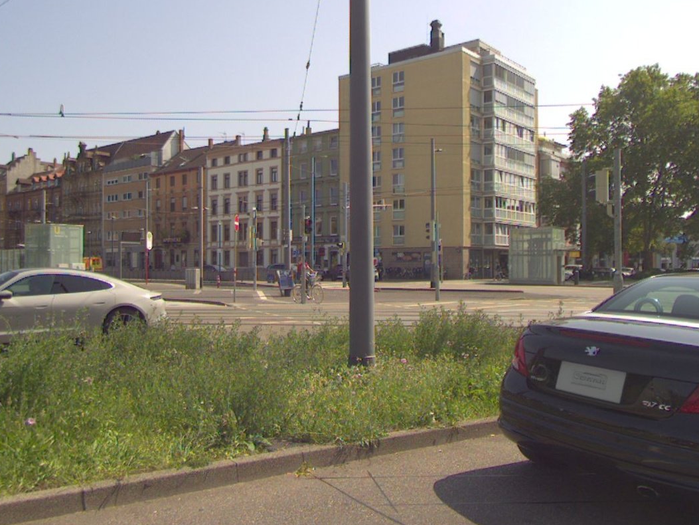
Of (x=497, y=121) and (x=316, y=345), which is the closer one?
(x=316, y=345)

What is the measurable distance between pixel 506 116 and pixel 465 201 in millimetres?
11914

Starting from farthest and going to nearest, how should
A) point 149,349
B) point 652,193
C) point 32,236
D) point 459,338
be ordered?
point 652,193 > point 32,236 > point 459,338 > point 149,349

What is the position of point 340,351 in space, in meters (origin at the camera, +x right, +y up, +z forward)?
(-0.13, -1.04, 7.94)

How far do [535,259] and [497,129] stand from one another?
24.8 meters

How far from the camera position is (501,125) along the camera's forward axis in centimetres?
7354

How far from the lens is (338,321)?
29.3 ft

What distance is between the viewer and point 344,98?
7395mm

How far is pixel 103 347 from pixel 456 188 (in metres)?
63.4

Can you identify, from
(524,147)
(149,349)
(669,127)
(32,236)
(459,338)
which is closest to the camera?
(149,349)

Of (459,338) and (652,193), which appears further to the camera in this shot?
(652,193)

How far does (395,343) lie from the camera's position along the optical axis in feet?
28.3

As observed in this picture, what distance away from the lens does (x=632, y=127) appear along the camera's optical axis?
63708 mm

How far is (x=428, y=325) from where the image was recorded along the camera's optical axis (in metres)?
9.08

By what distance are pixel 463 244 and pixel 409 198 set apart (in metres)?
7.52

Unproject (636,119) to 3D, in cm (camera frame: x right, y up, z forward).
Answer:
(2616, 1262, 6341)

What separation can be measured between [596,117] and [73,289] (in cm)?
6779

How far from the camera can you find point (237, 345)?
6.92 m

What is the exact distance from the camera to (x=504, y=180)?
243 ft

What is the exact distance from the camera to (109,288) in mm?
10912

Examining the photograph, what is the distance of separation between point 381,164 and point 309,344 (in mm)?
67235

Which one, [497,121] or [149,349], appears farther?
[497,121]

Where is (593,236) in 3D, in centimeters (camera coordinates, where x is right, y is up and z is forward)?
(2201, 225, 6264)
